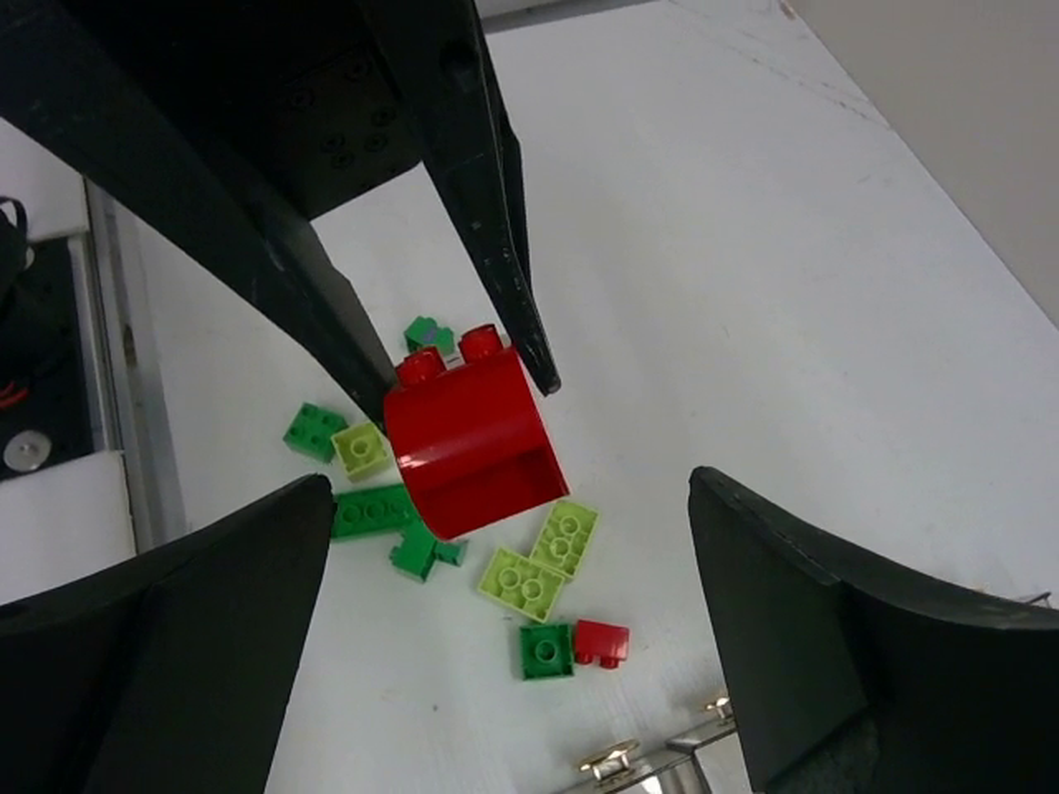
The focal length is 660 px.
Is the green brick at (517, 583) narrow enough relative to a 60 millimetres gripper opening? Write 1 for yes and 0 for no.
1
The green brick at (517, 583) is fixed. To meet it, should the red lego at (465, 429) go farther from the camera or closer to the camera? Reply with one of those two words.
Farther.
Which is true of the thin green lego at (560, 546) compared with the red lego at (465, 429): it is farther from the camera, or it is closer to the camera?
Farther.
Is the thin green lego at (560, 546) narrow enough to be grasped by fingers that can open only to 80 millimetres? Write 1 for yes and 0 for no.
1
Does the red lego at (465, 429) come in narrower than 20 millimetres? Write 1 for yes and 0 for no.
0
